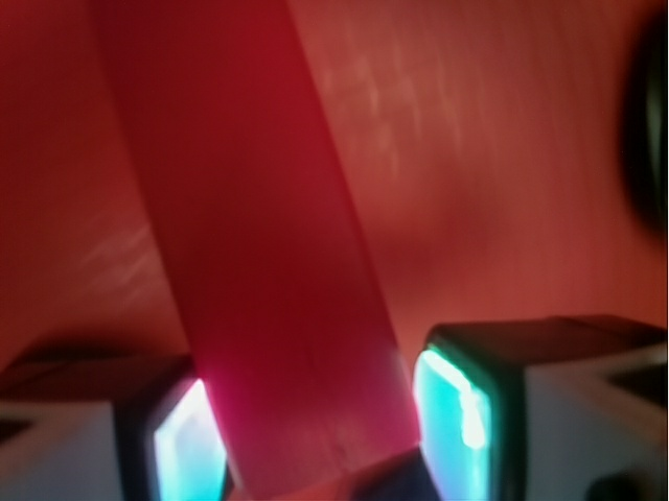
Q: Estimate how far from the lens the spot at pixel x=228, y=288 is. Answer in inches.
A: around 2.8 in
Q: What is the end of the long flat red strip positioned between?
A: The two gripper fingers
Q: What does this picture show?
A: A blurry wrist-camera view of a long red strip between two gripper fingers with a bright cyan glow, over a reddish-orange surface.
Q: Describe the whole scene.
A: A blurry close-up shows a long, flat red strip running diagonally over a reddish-orange surface. Its lower end lies between two dark and grey gripper fingers with bright cyan glowing patches on their inner sides. Part of a dark, rounded object shows at the right edge.
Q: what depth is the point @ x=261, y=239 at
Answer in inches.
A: around 2.8 in
